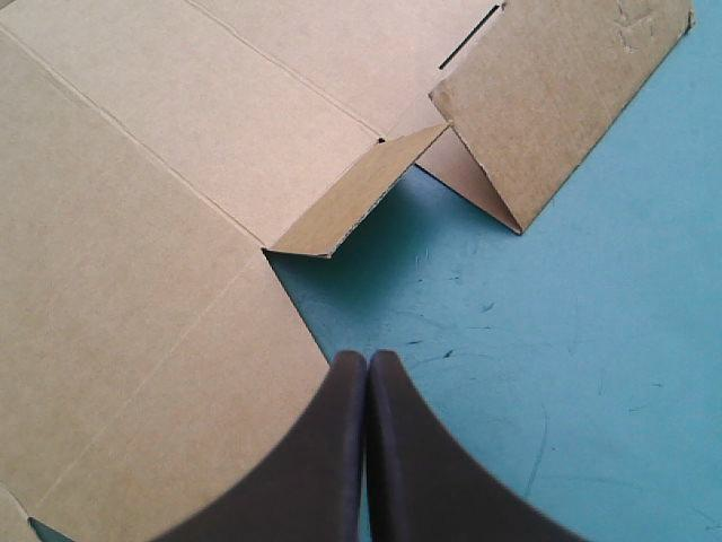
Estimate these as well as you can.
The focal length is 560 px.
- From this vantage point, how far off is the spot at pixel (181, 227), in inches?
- approximately 13.3 inches
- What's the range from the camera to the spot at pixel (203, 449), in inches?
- approximately 11.6 inches
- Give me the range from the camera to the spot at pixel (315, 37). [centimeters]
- approximately 37.1 centimeters
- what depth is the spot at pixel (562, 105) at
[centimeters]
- approximately 31.4 centimeters
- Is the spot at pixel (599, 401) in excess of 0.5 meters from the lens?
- nope
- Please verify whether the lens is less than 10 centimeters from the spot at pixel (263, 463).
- yep
